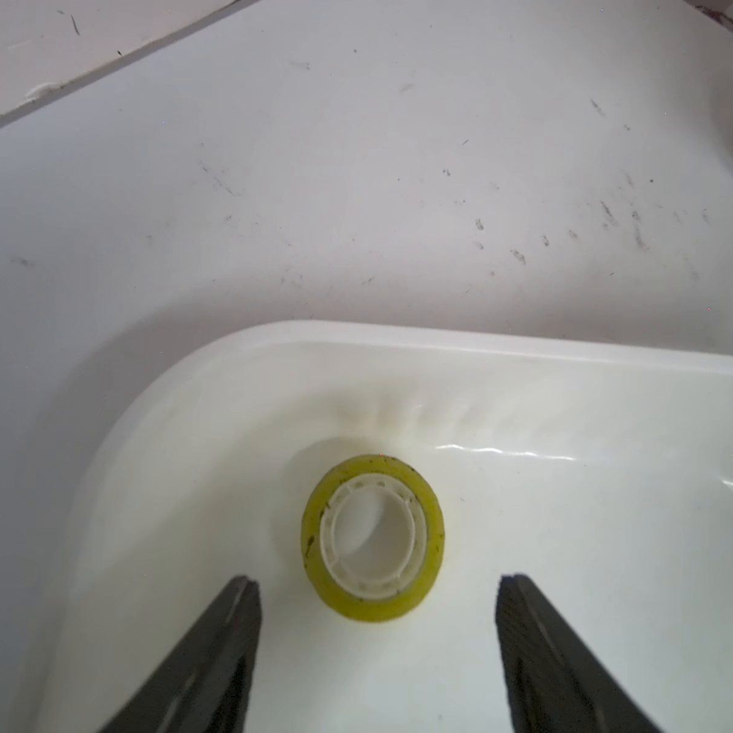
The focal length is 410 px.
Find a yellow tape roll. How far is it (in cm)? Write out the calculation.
Position in the image: (373, 584)
Edge pixels: (300, 538), (444, 538)
Size in pixels = 444 - 300 = 144 px
Real size ≈ 4.8 cm
Depth = focal length * real size / size in pixels = 410 * 4.8 / 144 = 13.7 cm
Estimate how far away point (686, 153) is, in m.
0.239
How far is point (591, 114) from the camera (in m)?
0.244
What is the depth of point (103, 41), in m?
0.250
